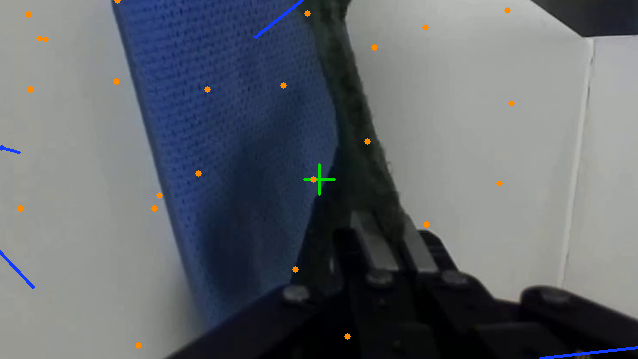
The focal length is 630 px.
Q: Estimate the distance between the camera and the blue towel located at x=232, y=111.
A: 10.3 inches
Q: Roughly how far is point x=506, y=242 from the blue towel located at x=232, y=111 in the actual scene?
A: 15.2 inches
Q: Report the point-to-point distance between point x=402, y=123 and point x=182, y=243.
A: 7.6 inches
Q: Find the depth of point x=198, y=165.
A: 9.8 inches
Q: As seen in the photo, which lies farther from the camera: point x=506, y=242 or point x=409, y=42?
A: Point x=506, y=242
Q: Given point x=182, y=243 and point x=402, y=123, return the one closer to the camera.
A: Point x=182, y=243
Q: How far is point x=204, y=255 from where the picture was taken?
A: 9.9 inches
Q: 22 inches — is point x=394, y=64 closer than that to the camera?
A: Yes
